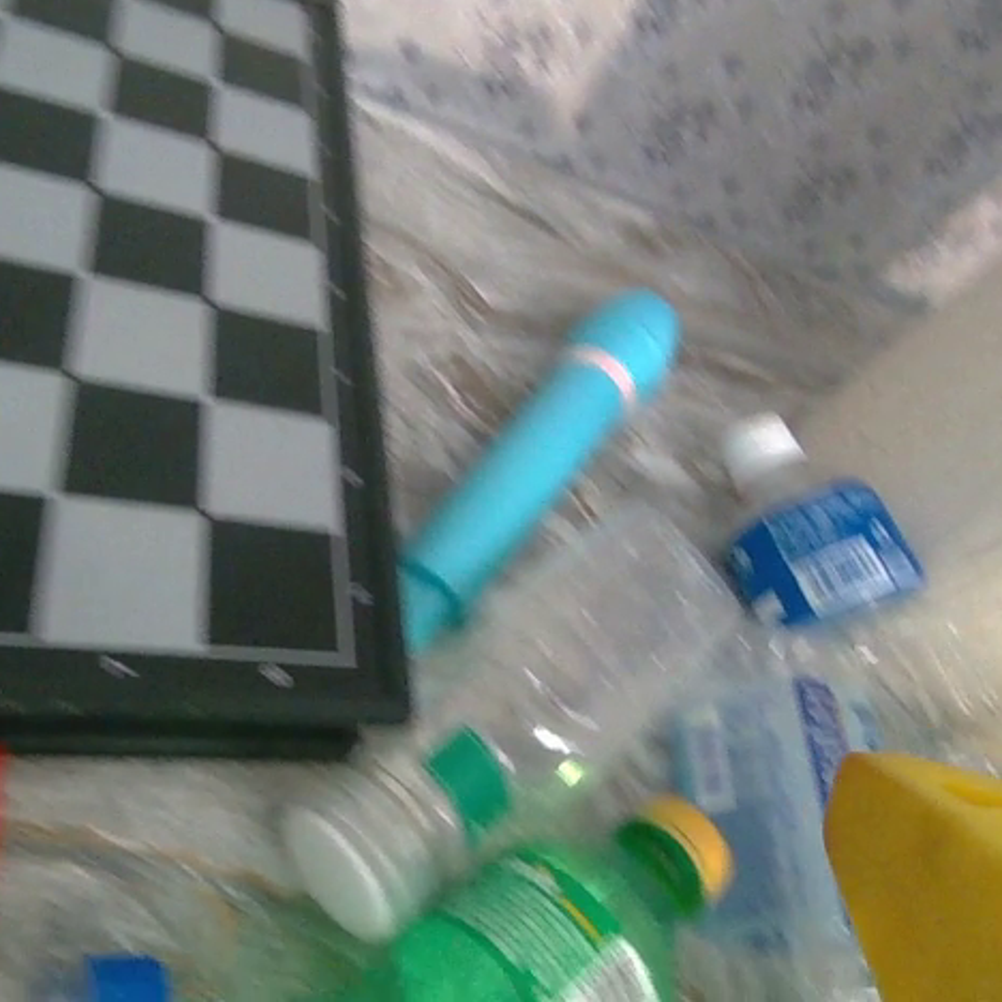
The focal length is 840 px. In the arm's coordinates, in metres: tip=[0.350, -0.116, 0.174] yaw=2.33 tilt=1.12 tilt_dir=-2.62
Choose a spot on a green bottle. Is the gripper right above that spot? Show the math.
Green bottle: at (562, 928)
Going straight down, the gripper lands at: (135, 956)
Error right in the picture ≈ 0.088 m
Error up in the picture ≈ 0.004 m
Picture right, in the arm's axes = (cos(yaw), sin(yaw)) = (cos(2.33), sin(2.33)) = (-0.688, 0.725)
Picture up, in the arm's axes = (-sin(yaw), cos(yaw)) = (-0.725, -0.688)
Move = error right * picture right + error up * picture up = 0.088 * (-0.688, 0.725) + 0.004 * (-0.725, -0.688) = (-0.063, 0.061) m
Target = tip + move = (0.350, -0.116) + (-0.063, 0.061) = (0.287, -0.055) m
Length of the move = sqrt((-0.063)^2 + 0.061^2) = 0.088 m
Lined up (within 0.02 m)? 0.088 >= 0.02, so no
